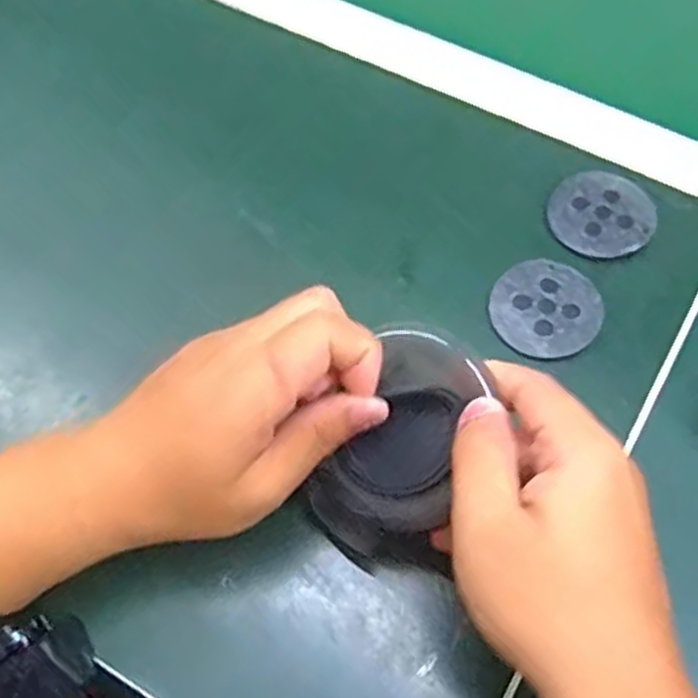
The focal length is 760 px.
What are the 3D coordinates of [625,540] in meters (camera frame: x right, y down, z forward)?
(0.096, 0.067, 0.261)

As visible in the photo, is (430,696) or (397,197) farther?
(397,197)

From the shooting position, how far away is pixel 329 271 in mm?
453

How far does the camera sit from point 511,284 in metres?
0.442

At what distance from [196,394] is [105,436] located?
0.053 metres

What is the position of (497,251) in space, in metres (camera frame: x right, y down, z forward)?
(0.087, -0.056, 0.454)

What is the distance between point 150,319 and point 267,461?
0.164m

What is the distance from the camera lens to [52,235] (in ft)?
1.556

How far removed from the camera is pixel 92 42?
0.526 meters

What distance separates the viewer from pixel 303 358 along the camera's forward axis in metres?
0.293

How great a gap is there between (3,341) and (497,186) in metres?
0.311

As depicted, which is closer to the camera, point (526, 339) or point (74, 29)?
point (526, 339)

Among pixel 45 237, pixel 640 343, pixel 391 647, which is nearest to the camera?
pixel 391 647

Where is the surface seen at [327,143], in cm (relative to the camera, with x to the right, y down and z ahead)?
(-1.5, -13.2, 50.6)

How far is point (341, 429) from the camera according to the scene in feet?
1.044

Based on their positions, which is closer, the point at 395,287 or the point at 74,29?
the point at 395,287

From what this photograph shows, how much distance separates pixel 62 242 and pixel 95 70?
0.412 feet

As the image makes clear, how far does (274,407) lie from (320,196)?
21.9 cm

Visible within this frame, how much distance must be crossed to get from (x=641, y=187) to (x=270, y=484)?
1.017ft

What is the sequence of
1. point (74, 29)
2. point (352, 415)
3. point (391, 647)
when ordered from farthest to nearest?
point (74, 29), point (391, 647), point (352, 415)

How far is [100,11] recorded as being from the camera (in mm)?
538

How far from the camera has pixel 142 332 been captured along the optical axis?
0.439m

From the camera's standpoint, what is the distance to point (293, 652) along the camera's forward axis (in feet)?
1.163
